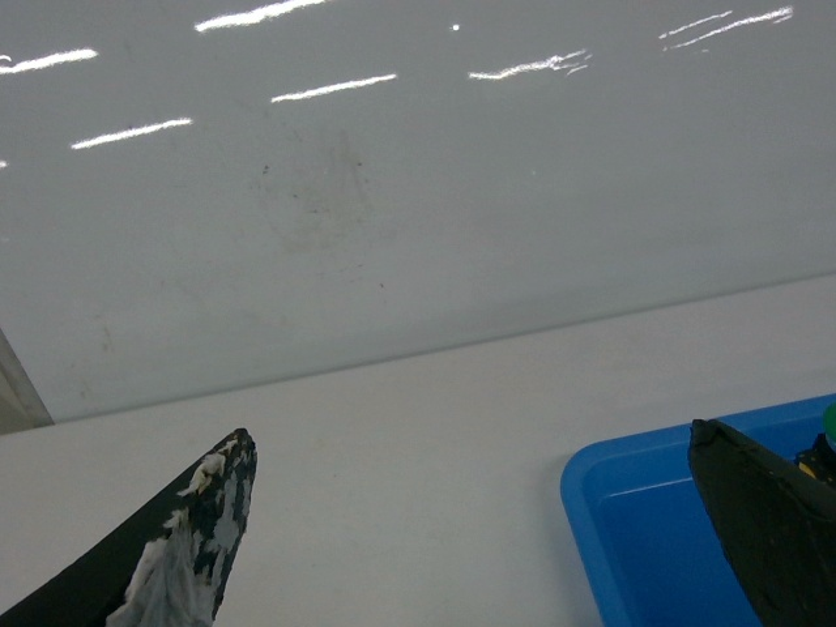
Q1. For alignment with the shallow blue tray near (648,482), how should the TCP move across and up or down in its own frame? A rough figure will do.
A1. right 13 cm and down 19 cm

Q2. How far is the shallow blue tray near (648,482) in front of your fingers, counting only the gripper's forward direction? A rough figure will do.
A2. 17 cm

